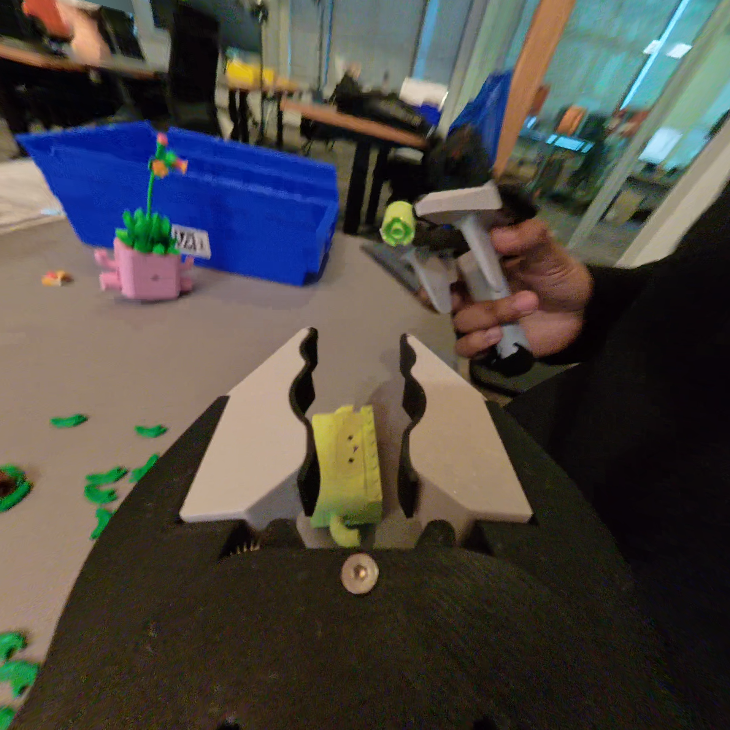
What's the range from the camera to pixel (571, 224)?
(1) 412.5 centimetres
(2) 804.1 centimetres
1
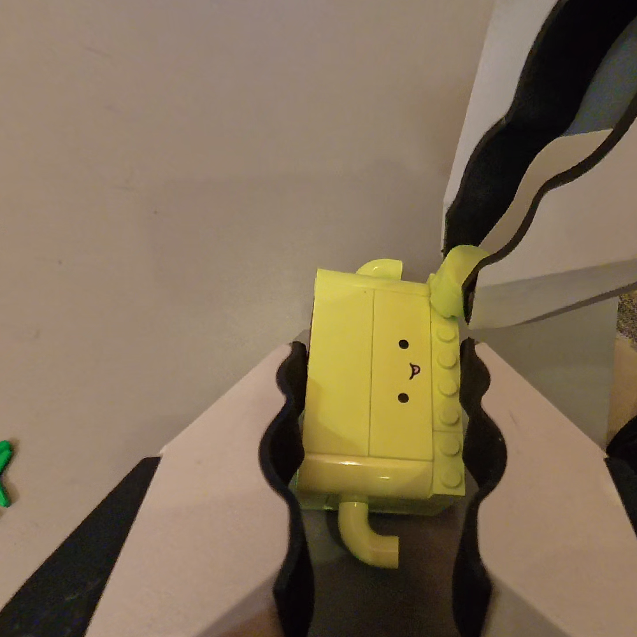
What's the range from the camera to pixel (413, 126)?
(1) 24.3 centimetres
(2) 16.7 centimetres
1
